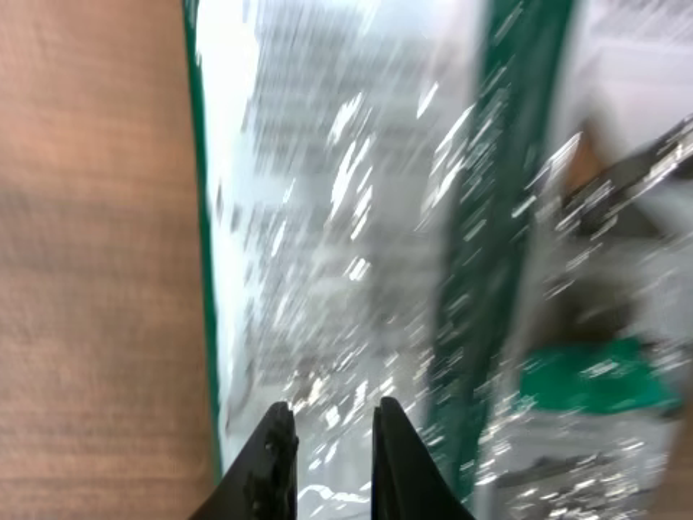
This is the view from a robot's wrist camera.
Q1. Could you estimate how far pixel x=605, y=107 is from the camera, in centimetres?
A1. 10.7 cm

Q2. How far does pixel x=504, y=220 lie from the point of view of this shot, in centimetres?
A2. 10.8 cm

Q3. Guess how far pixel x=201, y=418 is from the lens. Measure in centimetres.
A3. 11.2 cm

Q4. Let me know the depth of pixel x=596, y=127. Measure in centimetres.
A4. 10.8 cm

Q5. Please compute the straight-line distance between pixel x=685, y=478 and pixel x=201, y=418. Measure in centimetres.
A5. 16.8 cm

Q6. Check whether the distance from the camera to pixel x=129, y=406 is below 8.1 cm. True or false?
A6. false

